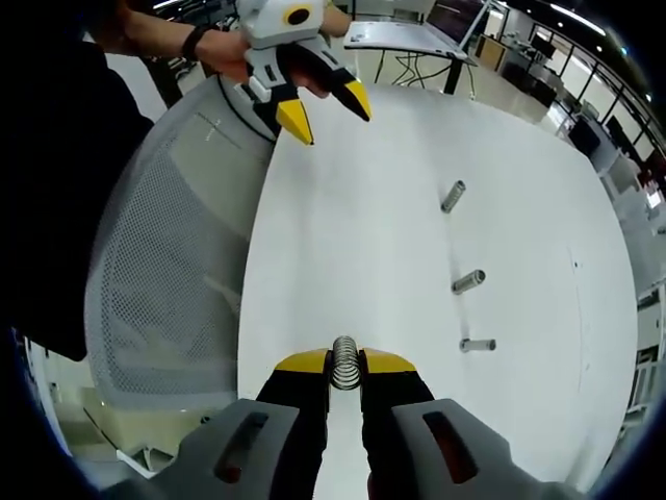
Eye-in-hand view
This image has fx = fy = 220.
**How far off is pixel <362, 240> from whoever took this picture? Answer in a sentence.**
The distance from the camera to pixel <362, 240> is 0.273 m.

**Estimate the camera's range to pixel <188, 269>. Answer in a sentence.**
Pixel <188, 269> appears at a camera distance of 0.242 m.

**Please determine how far apart pixel <404, 258> and pixel <359, 328> are. Answer in a sentence.**
The distance of pixel <404, 258> from pixel <359, 328> is about 0.100 m.

